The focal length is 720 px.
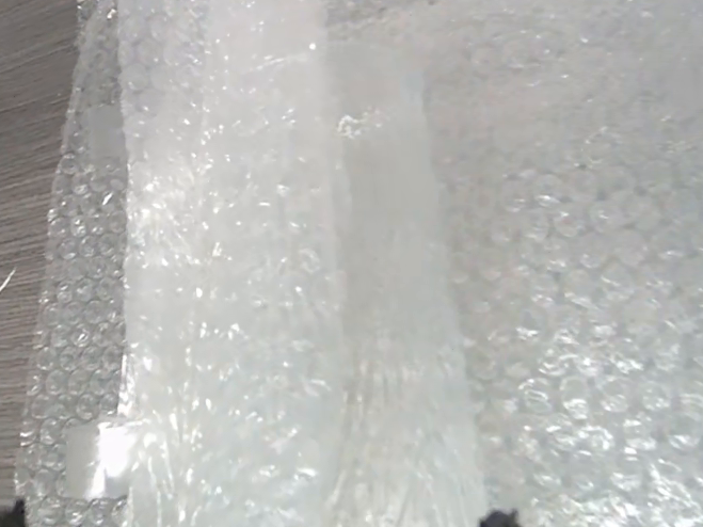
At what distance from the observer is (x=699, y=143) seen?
23.4cm

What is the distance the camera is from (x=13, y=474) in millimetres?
326

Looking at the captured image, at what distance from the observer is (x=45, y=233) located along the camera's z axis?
0.342 meters

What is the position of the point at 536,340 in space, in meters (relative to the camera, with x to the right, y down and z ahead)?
(0.057, 0.020, 0.244)

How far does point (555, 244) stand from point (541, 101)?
0.154ft

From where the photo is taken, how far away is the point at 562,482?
236 mm

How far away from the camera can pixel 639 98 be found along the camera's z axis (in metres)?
0.242

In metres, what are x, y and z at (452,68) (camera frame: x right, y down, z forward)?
(0.037, -0.069, 0.266)

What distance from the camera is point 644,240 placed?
23.7 cm

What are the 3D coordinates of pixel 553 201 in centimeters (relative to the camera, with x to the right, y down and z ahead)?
(6.5, -2.1, 24.8)

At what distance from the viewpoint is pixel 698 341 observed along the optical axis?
0.228 m

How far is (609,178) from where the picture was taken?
9.54 inches

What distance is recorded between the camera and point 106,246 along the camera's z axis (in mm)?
325
